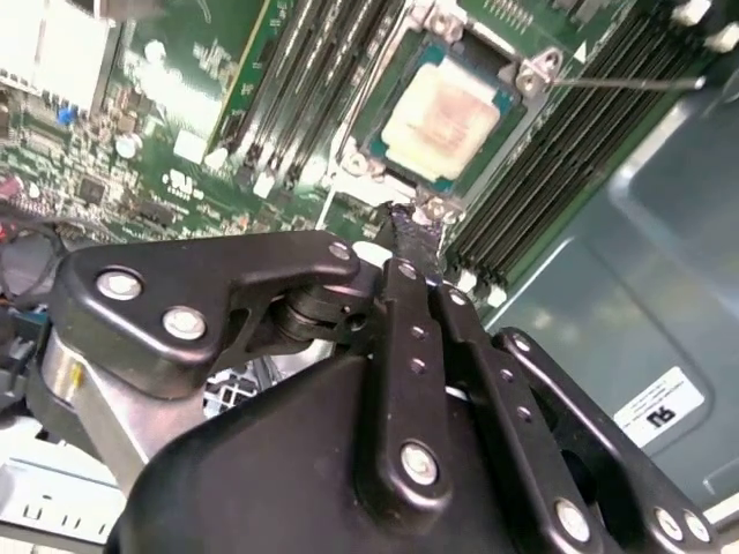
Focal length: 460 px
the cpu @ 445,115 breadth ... 4.3 centimetres.
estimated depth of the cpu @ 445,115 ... 20.1 centimetres.
